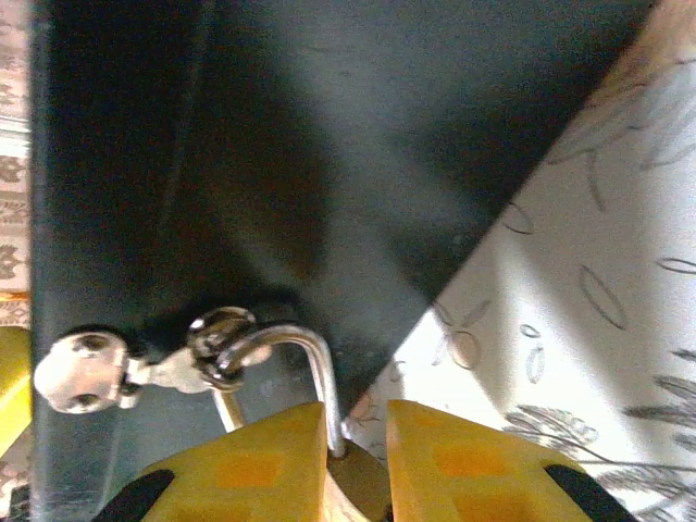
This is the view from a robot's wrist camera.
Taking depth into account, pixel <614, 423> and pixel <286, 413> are 6 cm apart.
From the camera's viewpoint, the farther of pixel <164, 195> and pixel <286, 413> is pixel <286, 413>.
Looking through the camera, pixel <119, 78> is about 5 cm away.
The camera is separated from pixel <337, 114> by 6 cm.
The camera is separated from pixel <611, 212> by 8 cm.
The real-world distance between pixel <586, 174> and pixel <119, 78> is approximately 8 cm.
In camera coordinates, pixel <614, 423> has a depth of 8 cm.
